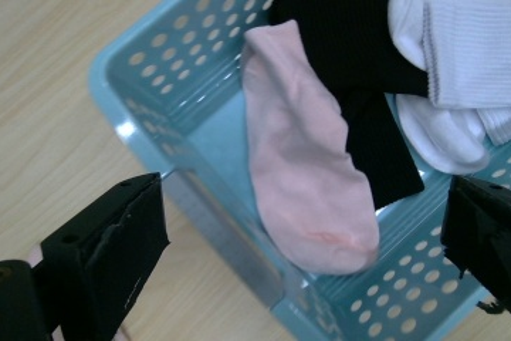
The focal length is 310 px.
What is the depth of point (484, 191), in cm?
7.8
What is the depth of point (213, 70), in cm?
22.7
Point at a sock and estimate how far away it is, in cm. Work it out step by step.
Position in the image: (310, 185)
Edges: (275, 26), (330, 273)
Span in pixels = √((330 − 275)² + (273 − 26)²) = 253 px
True span ≈ 16.4 cm
Depth = focal length × true span / span in pixels = 310 × 16.4 / 253 = 20.1 cm
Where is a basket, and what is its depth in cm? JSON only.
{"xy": [165, 85], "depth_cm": 20.2}
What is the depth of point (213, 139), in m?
0.227
